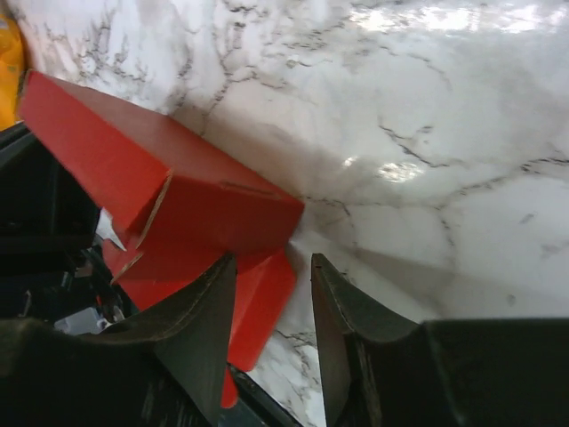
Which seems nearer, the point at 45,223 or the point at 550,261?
the point at 550,261

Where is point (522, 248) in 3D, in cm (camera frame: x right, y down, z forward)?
(7.5, 1.1, 11.0)

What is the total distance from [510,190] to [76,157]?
14.9cm

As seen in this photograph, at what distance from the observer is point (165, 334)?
6.8 centimetres

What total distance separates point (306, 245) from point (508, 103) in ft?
0.344

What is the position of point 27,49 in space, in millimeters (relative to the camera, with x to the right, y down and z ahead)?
(-302, -193, 401)

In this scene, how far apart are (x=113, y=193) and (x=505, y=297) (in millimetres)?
135

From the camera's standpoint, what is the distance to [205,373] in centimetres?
9.1

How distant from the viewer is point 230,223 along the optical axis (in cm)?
13.6

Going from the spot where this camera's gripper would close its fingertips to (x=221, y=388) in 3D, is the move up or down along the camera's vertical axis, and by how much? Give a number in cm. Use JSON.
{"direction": "down", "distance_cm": 3.6}

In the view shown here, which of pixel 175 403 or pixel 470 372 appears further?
pixel 175 403

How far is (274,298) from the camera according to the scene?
0.177 metres

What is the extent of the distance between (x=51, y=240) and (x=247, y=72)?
138 millimetres

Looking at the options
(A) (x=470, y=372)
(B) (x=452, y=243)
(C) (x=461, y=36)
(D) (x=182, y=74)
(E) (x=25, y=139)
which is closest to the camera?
(A) (x=470, y=372)

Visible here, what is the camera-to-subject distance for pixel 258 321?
0.572 feet

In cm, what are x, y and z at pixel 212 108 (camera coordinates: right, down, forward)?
(-4.2, -6.0, 19.7)

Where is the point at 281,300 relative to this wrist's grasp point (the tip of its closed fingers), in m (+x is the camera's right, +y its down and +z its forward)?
(0.003, 0.024, 0.031)

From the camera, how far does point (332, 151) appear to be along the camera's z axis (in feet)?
0.491

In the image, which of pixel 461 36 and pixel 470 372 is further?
pixel 461 36

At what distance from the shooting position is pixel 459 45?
0.349 feet

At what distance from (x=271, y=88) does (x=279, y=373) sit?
0.574 ft

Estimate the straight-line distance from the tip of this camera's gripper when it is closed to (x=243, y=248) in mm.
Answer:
15

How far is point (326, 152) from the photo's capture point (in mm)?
152

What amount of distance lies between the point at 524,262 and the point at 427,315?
0.143 ft

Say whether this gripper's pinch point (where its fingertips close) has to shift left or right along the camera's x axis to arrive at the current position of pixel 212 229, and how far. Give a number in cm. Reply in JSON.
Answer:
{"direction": "left", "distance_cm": 2.2}

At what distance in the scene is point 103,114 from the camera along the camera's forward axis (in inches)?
5.38

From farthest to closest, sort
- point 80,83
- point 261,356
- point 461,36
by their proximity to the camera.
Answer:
1. point 80,83
2. point 261,356
3. point 461,36
